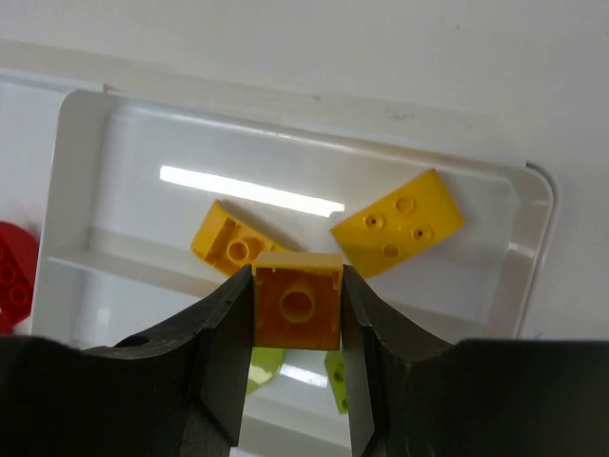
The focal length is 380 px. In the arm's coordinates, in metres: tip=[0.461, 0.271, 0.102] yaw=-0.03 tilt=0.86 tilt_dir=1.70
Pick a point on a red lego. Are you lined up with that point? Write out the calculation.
Red lego: at (17, 245)
Going straight down, the gripper lands at: (298, 273)
Gap right in the picture ≈ -0.203 m
Gap up in the picture ≈ 0.004 m
Picture right, in the arm's axes = (cos(yaw), sin(yaw)) = (cos(-0.03), sin(-0.03)) = (1.000, -0.030)
Picture up, in the arm's axes = (-sin(yaw), cos(yaw)) = (0.030, 1.000)
Move = gap right · picture right + gap up · picture up = -0.203 · (1.000, -0.030) + 0.004 · (0.030, 1.000) = (-0.203, 0.010) m
Target = tip + move = (0.461, 0.271) + (-0.203, 0.010) = (0.258, 0.281) m
Length of the move = √((-0.203)² + 0.010²) = 0.203 m
Lined up (within 0.02 m)? 0.203 ≥ 0.02, so no
